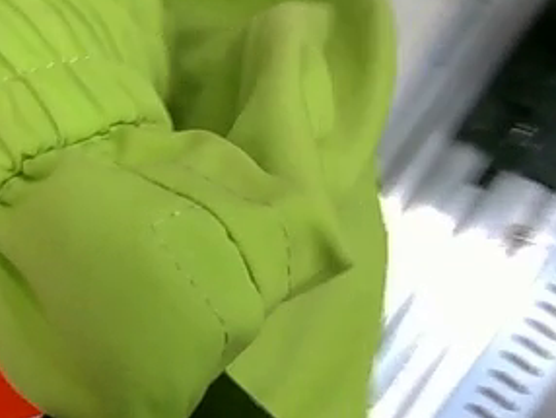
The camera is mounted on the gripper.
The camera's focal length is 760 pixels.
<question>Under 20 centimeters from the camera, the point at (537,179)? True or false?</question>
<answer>false</answer>
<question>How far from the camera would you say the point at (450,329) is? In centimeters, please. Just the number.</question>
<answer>42.6</answer>
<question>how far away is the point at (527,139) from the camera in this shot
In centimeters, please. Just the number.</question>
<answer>44.0</answer>
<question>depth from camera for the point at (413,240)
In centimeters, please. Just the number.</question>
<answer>43.8</answer>
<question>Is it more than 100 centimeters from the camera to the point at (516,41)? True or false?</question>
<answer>false</answer>
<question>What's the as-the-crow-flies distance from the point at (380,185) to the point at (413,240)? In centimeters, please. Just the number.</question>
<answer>3.7</answer>
